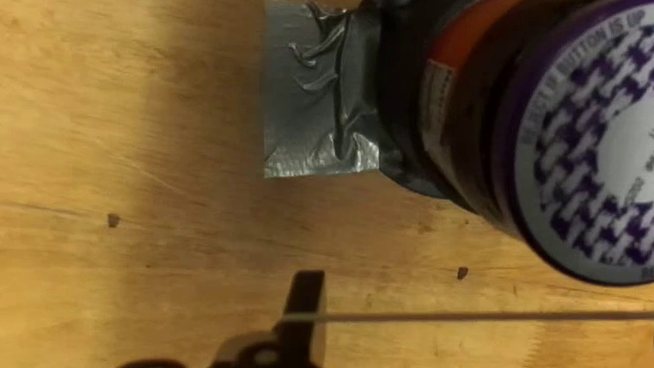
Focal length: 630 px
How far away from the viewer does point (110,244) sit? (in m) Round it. approximately 0.27 m
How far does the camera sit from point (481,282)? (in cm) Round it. approximately 29 cm
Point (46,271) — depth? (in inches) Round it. approximately 11 in
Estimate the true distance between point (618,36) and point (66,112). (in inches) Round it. approximately 8 in
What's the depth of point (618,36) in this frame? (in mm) approximately 124 mm
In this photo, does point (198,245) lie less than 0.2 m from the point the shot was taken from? nope
